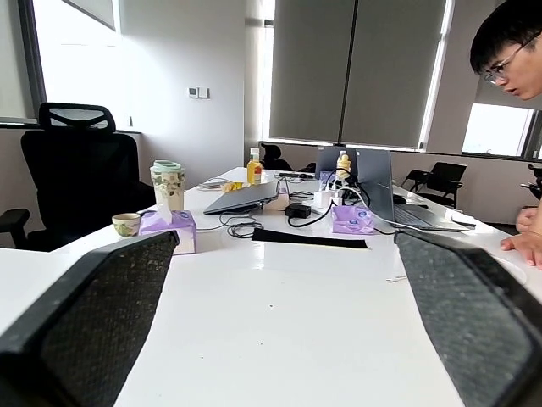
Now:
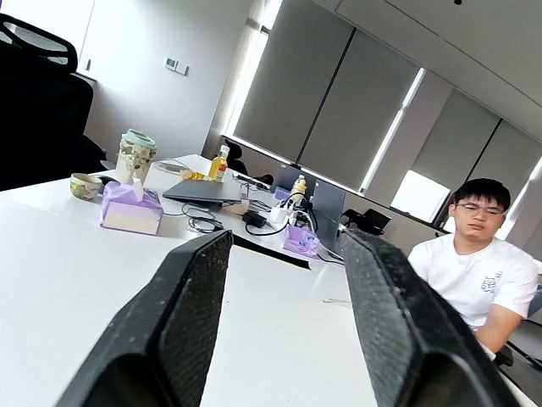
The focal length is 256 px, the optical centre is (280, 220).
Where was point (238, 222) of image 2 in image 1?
[281, 218]
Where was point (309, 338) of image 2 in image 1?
[373, 328]
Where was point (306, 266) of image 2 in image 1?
[364, 245]
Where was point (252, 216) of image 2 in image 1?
[294, 208]
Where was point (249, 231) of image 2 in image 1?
[292, 224]
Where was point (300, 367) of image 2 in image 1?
[363, 367]
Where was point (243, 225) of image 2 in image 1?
[286, 220]
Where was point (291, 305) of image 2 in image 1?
[347, 293]
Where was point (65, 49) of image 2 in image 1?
[102, 113]
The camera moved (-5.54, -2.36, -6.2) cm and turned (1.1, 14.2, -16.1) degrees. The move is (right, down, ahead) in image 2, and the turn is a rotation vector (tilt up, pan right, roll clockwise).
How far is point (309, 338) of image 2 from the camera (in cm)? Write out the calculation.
Match in image 1: (373, 328)
Lens distortion: small
Without the rotation = (373, 328) rotated by (-1.1, -14.2, 16.1) degrees = (275, 341)
Disparity in x = 275 - 309 = -34 px
Pixels from centre = 275 - 280 = -5 px
Depth = (focal length × move right - pixels from centre × move ahead) / disparity = (256 × (-5.54) - (-5) × (-6.2)) / (-34) = (-1418.24 - 31) / (-34) = -1449.24 / (-34) = 42.6 cm
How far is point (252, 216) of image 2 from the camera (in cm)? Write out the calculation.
Match in image 1: (294, 208)
Lens distortion: small
Without the rotation = (294, 208) rotated by (-1.1, -14.2, 16.1) degrees = (233, 208)
Disparity in x = 233 - 252 = -19 px
Pixels from centre = 233 - 280 = -47 px
Depth = (focal length × move right - pixels from centre × move ahead) / disparity = (256 × (-5.54) - (-47) × (-6.2)) / (-19) = (-1418.24 - 291.4) / (-19) = -1709.64 / (-19) = 90.0 cm
